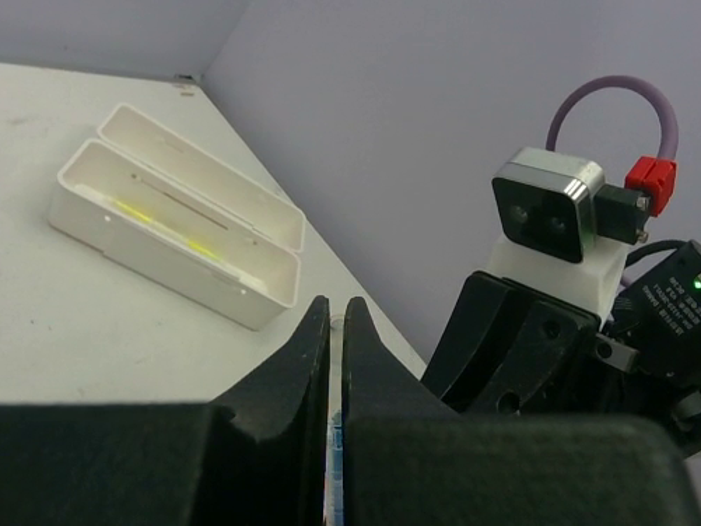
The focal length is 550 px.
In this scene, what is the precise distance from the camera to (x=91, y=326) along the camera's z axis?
0.504 metres

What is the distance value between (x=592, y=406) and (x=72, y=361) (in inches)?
16.52

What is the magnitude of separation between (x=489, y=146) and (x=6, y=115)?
599 mm

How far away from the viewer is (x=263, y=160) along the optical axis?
0.959 m

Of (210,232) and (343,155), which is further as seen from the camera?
(343,155)

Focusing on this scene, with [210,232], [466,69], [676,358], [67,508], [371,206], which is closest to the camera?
[67,508]

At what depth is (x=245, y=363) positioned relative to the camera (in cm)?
59.5

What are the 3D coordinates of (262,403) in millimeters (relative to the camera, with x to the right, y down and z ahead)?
(-13, 21, 82)

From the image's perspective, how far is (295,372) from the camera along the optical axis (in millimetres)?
95

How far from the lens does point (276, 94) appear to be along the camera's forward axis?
3.044 feet

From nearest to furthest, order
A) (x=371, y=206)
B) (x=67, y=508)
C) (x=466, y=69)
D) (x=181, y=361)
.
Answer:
(x=67, y=508) < (x=181, y=361) < (x=466, y=69) < (x=371, y=206)

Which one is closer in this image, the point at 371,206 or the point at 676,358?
the point at 676,358

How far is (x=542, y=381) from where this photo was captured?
209mm

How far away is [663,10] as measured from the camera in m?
0.628

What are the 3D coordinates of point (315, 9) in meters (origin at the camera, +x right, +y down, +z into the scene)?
(-0.056, -0.409, 0.865)

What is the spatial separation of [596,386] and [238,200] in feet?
1.925

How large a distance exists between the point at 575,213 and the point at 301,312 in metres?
0.529

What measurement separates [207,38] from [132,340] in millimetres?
613

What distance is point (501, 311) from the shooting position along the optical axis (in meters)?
0.230

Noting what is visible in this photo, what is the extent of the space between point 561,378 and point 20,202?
1.763ft

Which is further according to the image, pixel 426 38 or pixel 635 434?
pixel 426 38

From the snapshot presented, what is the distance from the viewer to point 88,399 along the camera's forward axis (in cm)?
45.9

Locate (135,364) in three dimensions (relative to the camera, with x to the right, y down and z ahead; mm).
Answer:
(-198, 93, 508)
